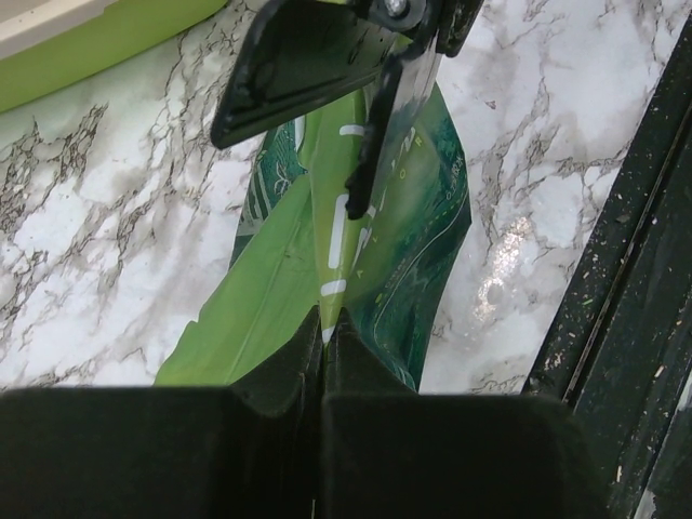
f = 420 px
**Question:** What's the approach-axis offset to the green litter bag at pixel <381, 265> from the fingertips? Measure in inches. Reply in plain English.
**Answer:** Only counting the approach direction, the green litter bag at pixel <381, 265> is forward of the fingertip plane by 1.1 in.

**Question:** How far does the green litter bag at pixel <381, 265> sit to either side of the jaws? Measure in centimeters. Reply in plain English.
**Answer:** The TCP must translate sideways to align with the green litter bag at pixel <381, 265>, by 1.9 cm right.

